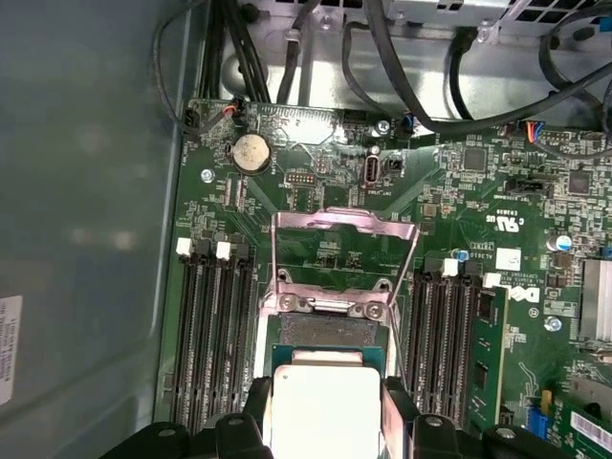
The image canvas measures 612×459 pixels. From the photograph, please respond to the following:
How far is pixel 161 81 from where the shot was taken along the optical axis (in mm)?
174

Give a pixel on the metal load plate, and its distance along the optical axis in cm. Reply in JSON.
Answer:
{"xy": [344, 230], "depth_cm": 20.9}

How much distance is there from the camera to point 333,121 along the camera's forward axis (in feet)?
0.694

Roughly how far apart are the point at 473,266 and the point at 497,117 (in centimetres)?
8.1

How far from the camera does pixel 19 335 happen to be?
0.108 meters

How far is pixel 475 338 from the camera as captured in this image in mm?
197

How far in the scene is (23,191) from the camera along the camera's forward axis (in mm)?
104

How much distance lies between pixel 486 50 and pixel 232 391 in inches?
9.70

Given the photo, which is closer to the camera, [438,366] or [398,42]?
[438,366]

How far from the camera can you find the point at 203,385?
0.204 m

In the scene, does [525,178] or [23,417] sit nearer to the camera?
[23,417]

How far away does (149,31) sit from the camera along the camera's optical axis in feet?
0.547

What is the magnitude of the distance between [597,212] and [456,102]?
9.8 centimetres

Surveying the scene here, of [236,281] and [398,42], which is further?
[398,42]

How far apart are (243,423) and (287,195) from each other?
0.421 feet

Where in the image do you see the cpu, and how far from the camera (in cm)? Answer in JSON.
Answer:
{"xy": [324, 405], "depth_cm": 15.0}

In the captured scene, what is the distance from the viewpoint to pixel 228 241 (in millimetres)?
194

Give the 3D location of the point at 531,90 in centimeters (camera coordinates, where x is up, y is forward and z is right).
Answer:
(8.6, 22.3, 13.5)

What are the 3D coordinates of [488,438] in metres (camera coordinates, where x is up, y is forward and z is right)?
(-0.056, 0.104, 0.051)
